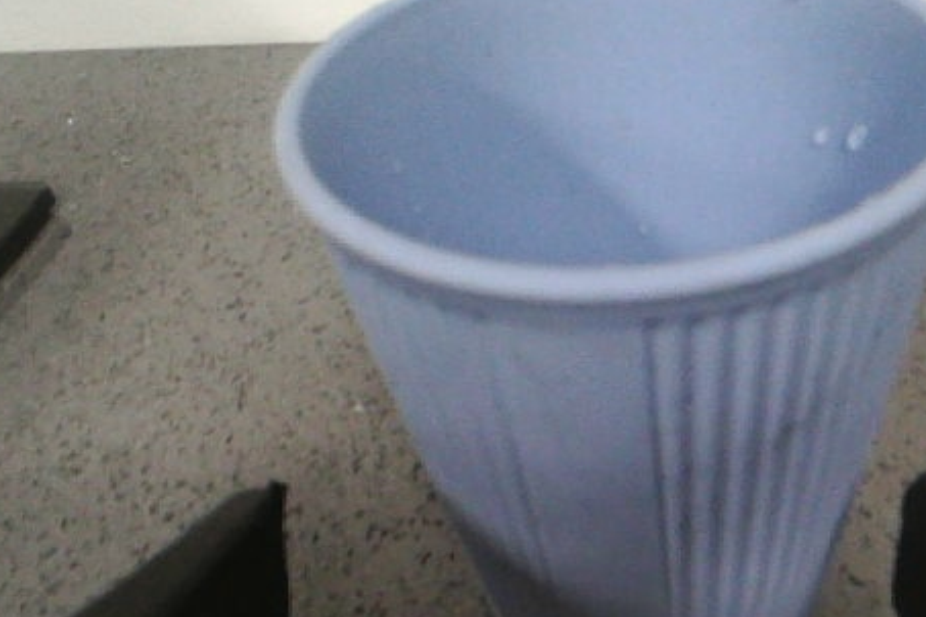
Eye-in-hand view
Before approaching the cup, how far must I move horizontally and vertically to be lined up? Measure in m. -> 0.003 m right; 0.033 m up.
